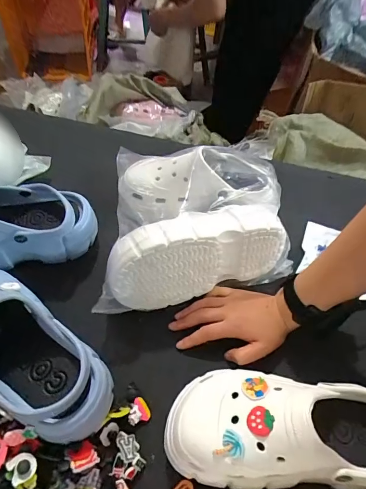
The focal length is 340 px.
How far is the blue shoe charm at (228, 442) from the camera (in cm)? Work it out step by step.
Opposite edges: (213, 451), (244, 451)
Real size ≈ 3.0 cm
Apparent size = 244 - 213 = 31 px
Depth = focal length × real size / apparent size = 340 × 3.0 / 31 = 32.9 cm
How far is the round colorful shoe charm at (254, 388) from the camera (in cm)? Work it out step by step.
Opposite edges: (241, 388), (268, 388)
Real size ≈ 2.8 cm
Apparent size = 268 - 241 = 27 px
Depth = focal length × real size / apparent size = 340 × 2.8 / 27 = 35.3 cm
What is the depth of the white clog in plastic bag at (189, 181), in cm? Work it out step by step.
Opposite edges: (118, 190), (279, 184)
Real size ≈ 25.7 cm
Apparent size = √((279 - 118)² + (190 - 184)²) = 161 px
Depth = focal length × real size / apparent size = 340 × 25.7 / 161 = 54.3 cm
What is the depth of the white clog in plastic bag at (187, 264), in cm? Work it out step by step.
Opposite edges: (105, 282), (283, 226)
Real size ≈ 26.5 cm
Apparent size = √((283 - 105)² + (282 - 226)²) = 187 px
Depth = focal length × real size / apparent size = 340 × 26.5 / 187 = 48.2 cm
